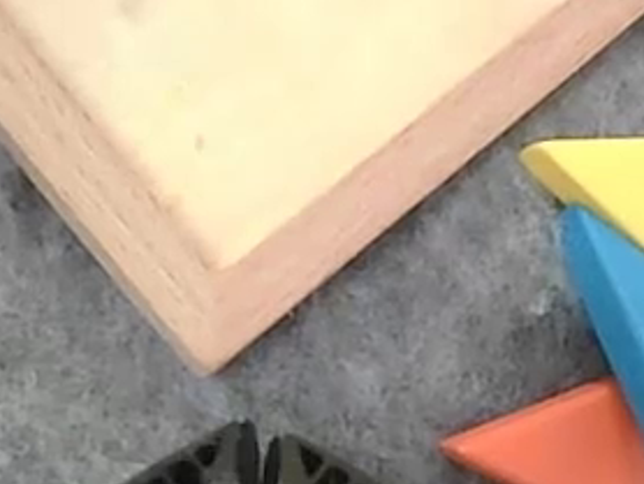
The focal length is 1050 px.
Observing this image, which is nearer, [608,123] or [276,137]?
[276,137]

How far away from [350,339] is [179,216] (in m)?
0.032

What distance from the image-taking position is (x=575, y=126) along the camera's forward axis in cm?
17.9

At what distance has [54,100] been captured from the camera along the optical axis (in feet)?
0.476

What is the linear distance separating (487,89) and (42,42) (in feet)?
0.225

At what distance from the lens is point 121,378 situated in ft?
0.490

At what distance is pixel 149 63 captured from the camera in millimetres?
156

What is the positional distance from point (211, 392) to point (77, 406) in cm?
1.9

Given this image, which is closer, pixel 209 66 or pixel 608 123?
pixel 209 66

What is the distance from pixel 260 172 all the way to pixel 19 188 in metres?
0.035

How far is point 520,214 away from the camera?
172 mm

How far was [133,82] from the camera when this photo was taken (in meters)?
0.155

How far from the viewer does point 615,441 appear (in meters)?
0.162

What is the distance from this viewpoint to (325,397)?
6.21 inches

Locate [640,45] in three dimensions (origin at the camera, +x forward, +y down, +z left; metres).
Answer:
(0.185, -0.034, -0.055)

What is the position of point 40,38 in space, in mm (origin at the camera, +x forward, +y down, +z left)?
(151, -29, 40)

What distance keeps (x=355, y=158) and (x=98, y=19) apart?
4.3cm

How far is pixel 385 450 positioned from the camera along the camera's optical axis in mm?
159

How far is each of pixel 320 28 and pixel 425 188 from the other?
0.030 metres

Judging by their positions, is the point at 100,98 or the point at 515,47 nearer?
the point at 100,98

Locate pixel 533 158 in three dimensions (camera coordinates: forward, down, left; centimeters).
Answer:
(17.2, -1.3, -3.4)
